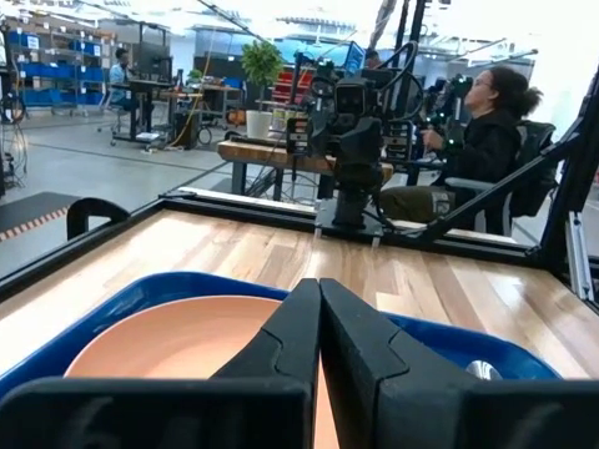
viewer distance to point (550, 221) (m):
0.712
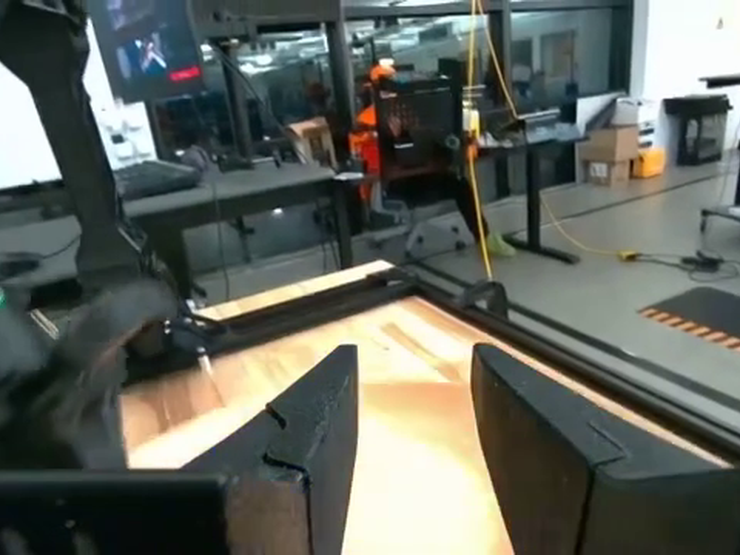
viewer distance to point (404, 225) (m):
3.676
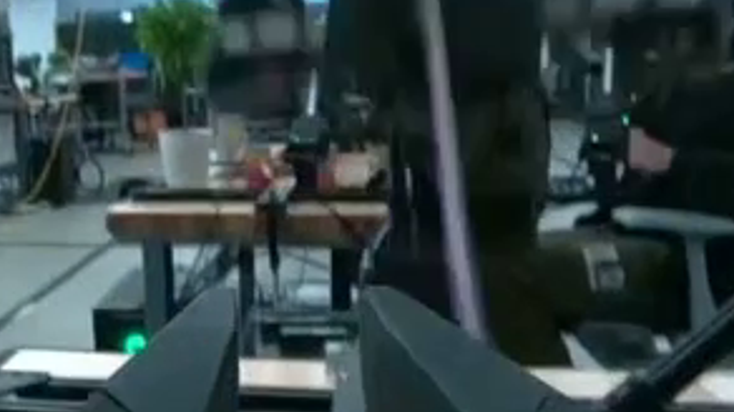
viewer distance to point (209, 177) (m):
1.879
